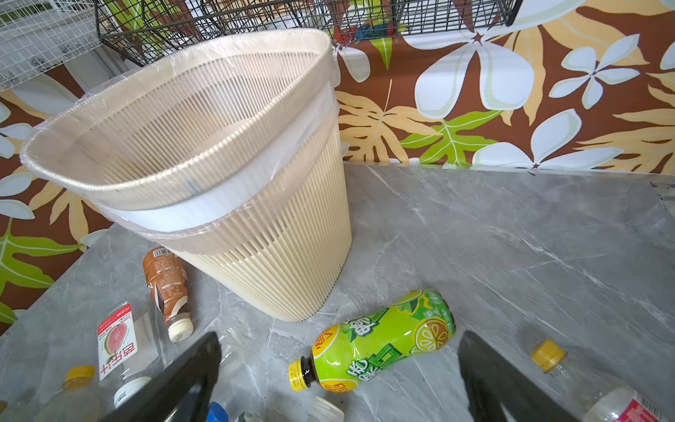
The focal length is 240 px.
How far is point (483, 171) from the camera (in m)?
0.481
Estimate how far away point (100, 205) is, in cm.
15.7
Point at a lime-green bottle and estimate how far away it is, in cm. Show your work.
Location: (384, 340)
Endpoints: (290, 382), (448, 307)
Span in pixels = √((448 − 290)² + (382 − 307)²) = 175 px
Real span ≈ 20.5 cm
Depth = focal length × real span / span in pixels = 240 × 20.5 / 175 = 28.1 cm
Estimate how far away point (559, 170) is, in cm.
45.3
